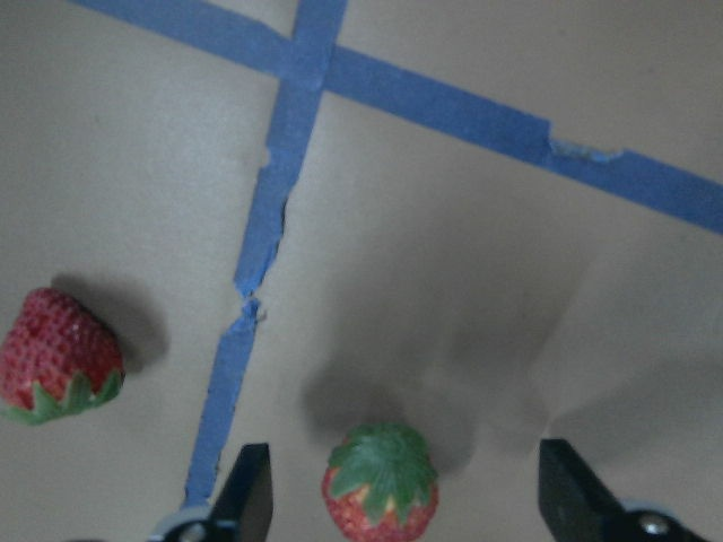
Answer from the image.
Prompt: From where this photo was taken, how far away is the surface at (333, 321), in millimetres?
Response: 142 millimetres

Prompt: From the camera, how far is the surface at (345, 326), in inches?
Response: 6 inches

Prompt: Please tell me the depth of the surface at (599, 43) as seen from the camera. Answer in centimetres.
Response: 10 centimetres

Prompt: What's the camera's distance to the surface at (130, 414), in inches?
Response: 7 inches

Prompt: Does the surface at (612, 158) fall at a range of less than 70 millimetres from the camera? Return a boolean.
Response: false

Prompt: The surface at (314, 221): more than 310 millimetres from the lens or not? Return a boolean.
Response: false

